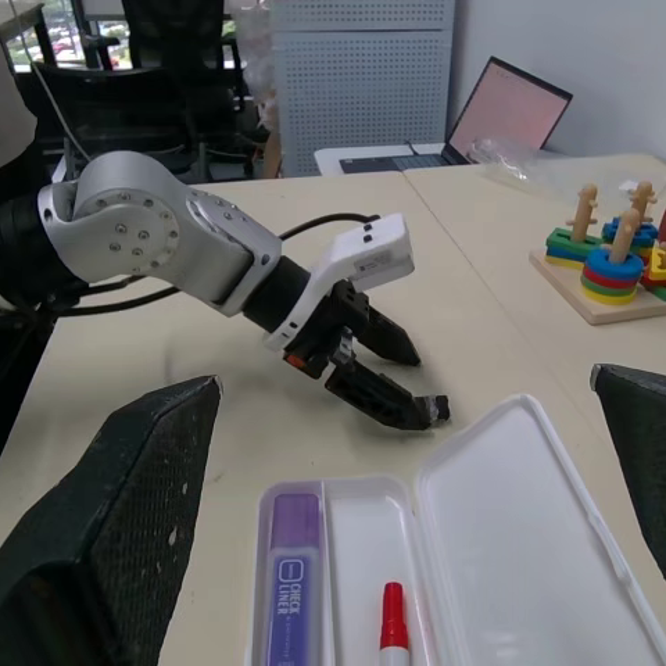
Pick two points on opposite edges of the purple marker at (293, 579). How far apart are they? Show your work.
Physical size ≈ 2.7 cm
Endpoints: (268, 579), (320, 581)
Size in pixels = √((320 - 268)² + (581 - 579)²) = 52 px
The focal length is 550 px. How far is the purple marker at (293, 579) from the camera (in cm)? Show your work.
Distance from the camera = focal length · physical size / size in pixels = 550 · 2.7 / 52 = 28.6 cm
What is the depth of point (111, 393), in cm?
41.3
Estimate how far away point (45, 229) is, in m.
0.29
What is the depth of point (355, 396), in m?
0.35
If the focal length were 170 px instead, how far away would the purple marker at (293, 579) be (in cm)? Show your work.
Distance from the camera = focal length · physical size / size in pixels = 170 · 2.7 / 52 = 8.8 cm
